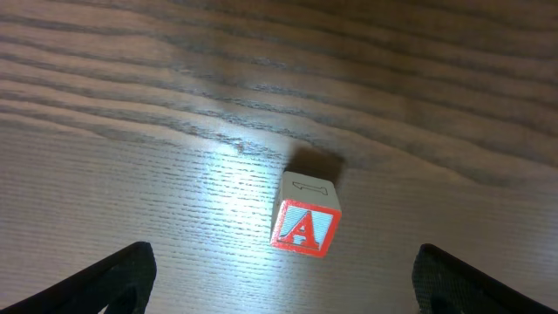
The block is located 4.2cm from the end effector's fingertips.
